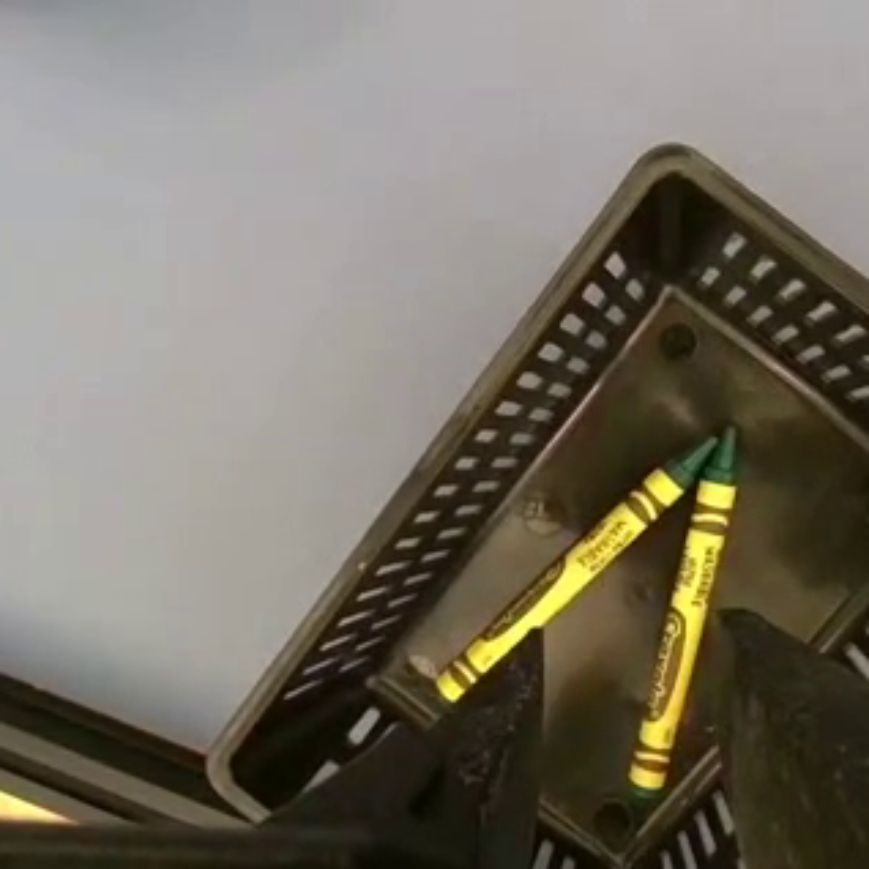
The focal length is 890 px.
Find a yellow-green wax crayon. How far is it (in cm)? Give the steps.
Pixel: (545, 599)
Endpoints: (442, 693), (714, 440)
Size in the image = √((714 - 442)² + (693 - 440)²) = 371 px
True size ≈ 9.7 cm
Depth = focal length · true size / size in the image = 890 · 9.7 / 371 = 23.3 cm
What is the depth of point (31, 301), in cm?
23.6
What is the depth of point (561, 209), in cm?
21.5
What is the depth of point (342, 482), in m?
0.23
